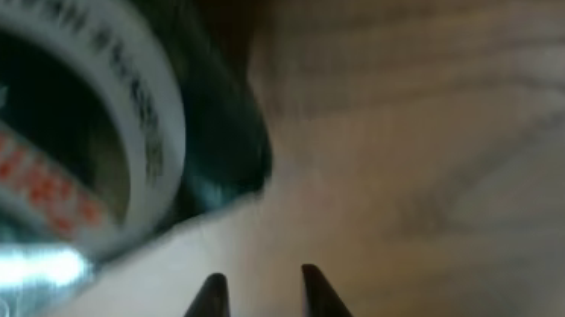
Please report the distance between the lens and the point at (x=564, y=222). Reply in plain English.
About 0.172 m.
Please report the distance between the lens and the point at (x=559, y=163). Reply in plain English.
About 0.147 m.
Please report the distance between the lens and the point at (x=70, y=122). Reply in plain English.
About 0.059 m.
Please report the distance between the lens and the point at (x=208, y=14). Reply in plain English.
About 0.082 m.
Please report the distance between the lens and the point at (x=269, y=278). Reply in plain English.
About 0.139 m.
Please report the distance between the lens and the point at (x=474, y=217). Reply in plain English.
About 0.152 m.
Give an estimate of the distance between the point at (x=269, y=278) and the point at (x=559, y=163). Reply in plain English.
The distance is about 0.090 m.
What's the distance to the point at (x=230, y=134) from the camera position? Reply in plain English.
0.068 m or so.
